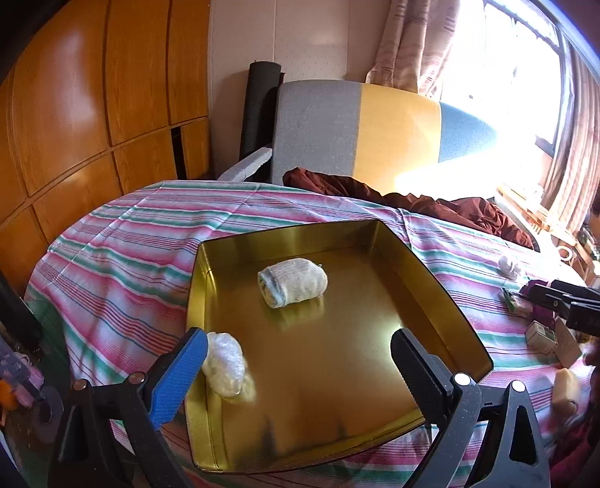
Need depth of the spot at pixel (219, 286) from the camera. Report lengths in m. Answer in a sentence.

The range from the camera to the spot at pixel (219, 286) is 0.300 m.

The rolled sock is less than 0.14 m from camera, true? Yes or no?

no

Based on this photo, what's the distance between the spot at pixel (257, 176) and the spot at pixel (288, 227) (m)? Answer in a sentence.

The Euclidean distance from the spot at pixel (257, 176) to the spot at pixel (288, 227) measures 0.835 m.

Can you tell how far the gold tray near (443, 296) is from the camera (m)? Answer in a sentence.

The range from the camera to the gold tray near (443, 296) is 0.232 m.

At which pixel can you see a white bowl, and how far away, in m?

I can't see the white bowl here.

